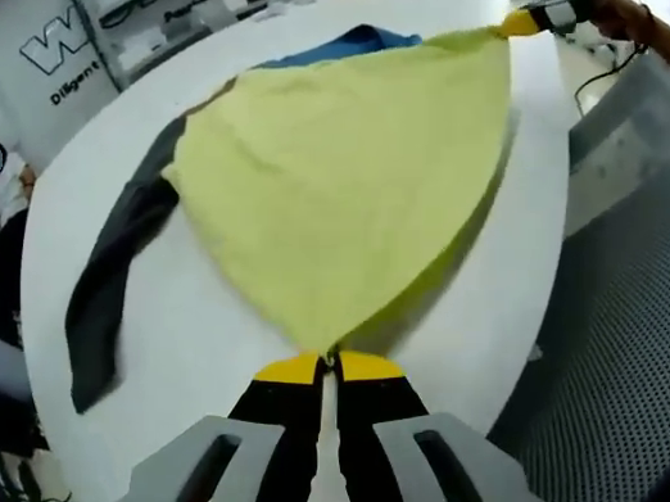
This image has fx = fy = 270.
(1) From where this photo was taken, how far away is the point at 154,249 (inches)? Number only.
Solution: 8.6
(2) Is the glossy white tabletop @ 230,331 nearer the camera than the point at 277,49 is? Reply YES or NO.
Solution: YES
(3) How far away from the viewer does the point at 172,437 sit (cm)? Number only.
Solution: 13.4
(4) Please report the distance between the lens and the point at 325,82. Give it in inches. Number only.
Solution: 11.7
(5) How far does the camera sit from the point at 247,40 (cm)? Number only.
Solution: 55.2
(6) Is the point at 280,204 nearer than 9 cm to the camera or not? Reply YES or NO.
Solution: NO
